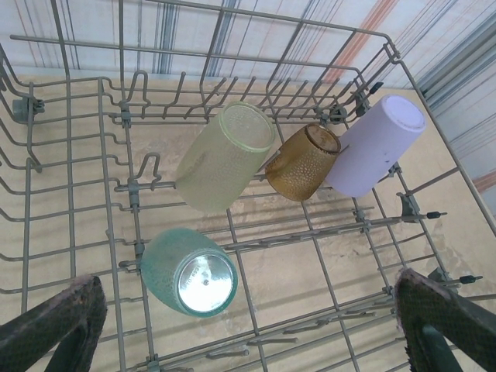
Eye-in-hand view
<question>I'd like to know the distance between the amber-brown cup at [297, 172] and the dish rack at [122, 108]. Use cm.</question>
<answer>23.3 centimeters.</answer>
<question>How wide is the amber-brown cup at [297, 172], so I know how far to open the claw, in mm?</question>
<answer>63 millimeters.</answer>
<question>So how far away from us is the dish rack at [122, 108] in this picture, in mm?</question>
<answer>382 millimeters.</answer>
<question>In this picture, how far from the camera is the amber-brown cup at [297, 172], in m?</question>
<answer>0.356 meters.</answer>
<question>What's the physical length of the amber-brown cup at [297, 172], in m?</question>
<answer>0.093 meters.</answer>
